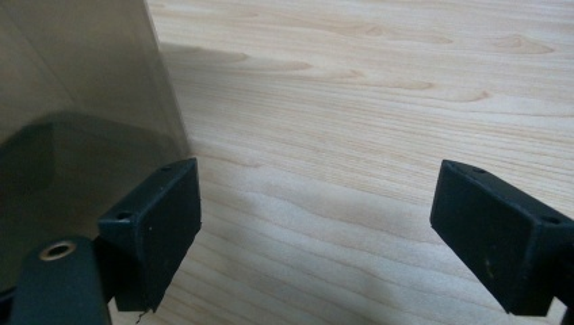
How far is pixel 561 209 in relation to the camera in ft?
0.448

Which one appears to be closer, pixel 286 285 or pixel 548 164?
pixel 286 285

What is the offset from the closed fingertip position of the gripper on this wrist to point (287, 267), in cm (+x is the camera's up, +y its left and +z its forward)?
(-3.9, 0.8, 1.5)

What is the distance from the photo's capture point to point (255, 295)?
4.77 inches

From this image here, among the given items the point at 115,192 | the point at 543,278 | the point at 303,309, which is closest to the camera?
the point at 543,278

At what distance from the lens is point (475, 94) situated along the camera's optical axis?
0.186 meters

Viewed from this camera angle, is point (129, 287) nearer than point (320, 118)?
Yes

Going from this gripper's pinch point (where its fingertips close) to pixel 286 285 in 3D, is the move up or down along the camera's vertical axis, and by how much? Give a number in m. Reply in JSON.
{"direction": "down", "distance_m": 0.045}

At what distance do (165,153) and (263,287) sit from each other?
0.089m

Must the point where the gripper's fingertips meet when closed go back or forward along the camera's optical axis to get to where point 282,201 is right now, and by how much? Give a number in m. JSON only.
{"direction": "forward", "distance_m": 0.035}

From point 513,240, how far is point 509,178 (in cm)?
10.3

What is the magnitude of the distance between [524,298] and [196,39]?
256mm

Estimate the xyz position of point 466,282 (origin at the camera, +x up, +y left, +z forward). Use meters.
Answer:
(-0.049, -0.074, 0.120)

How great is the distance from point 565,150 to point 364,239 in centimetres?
12.2

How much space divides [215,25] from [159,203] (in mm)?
228

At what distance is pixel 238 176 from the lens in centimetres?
15.8

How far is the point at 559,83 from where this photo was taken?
0.618 feet

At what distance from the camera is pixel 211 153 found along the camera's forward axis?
16.8cm

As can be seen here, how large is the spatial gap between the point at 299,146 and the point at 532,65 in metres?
0.174

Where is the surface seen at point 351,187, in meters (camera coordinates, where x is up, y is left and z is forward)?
(-0.013, -0.033, 0.150)

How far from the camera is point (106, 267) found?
6.3cm

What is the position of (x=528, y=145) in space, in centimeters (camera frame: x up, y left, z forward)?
(0.9, -13.2, 16.0)

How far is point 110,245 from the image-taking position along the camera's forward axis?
0.207 feet

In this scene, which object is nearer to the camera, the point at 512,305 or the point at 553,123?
the point at 512,305

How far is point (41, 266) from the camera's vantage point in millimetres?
54

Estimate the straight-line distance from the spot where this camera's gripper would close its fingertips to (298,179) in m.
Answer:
0.043

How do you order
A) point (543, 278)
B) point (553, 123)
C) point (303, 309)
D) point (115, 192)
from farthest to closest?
point (553, 123) > point (115, 192) > point (303, 309) > point (543, 278)
